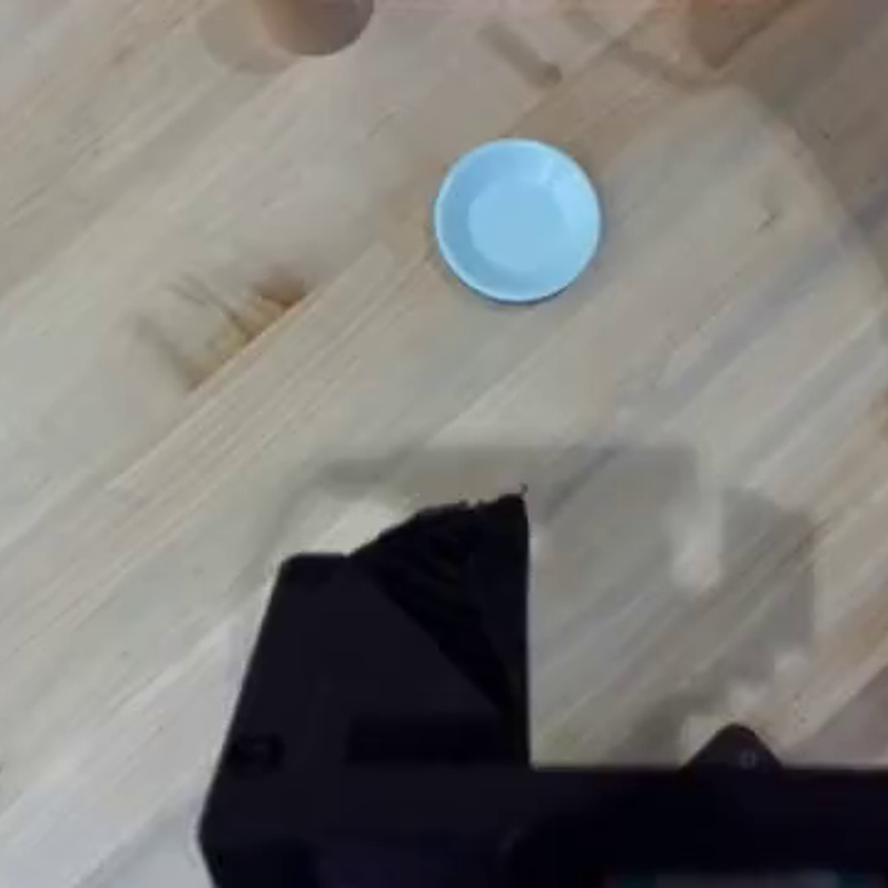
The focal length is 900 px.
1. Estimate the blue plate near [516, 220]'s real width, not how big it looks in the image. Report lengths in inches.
3.2 inches
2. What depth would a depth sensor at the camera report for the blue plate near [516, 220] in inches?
17.1 inches
